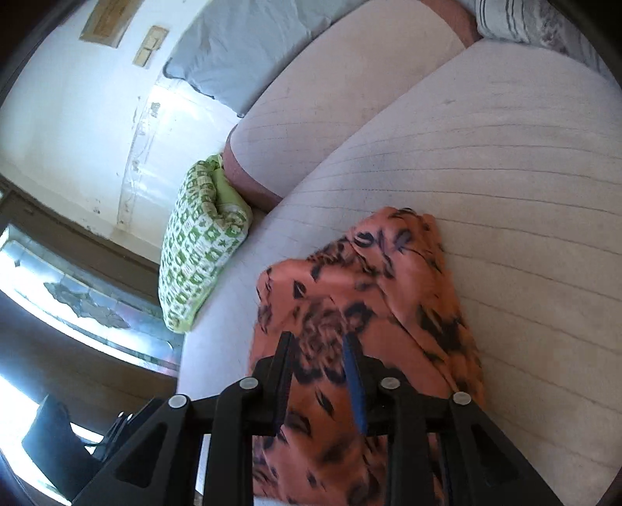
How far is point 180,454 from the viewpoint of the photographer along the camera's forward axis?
4.5 centimetres

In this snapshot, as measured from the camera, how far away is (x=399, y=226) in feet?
0.60

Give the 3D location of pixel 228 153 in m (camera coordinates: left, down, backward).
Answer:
(0.251, -0.341, -0.592)

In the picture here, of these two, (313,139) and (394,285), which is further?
(313,139)

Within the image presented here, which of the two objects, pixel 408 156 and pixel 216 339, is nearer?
pixel 408 156

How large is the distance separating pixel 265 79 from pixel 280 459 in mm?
736

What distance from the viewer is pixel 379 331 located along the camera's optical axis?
0.15 m

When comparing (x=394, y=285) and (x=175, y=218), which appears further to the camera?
(x=175, y=218)

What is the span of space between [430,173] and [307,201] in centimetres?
26.3

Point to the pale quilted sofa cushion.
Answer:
(505, 175)

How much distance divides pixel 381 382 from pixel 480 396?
0.313 ft

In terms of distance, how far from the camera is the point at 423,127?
0.28m

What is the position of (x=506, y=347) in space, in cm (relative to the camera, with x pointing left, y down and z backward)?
(-13.4, 5.2, -12.2)

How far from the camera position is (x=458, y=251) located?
0.18 metres

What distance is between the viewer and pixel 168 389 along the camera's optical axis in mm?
908

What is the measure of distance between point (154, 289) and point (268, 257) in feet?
3.34

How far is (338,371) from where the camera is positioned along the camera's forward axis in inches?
6.17

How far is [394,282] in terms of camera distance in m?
0.17
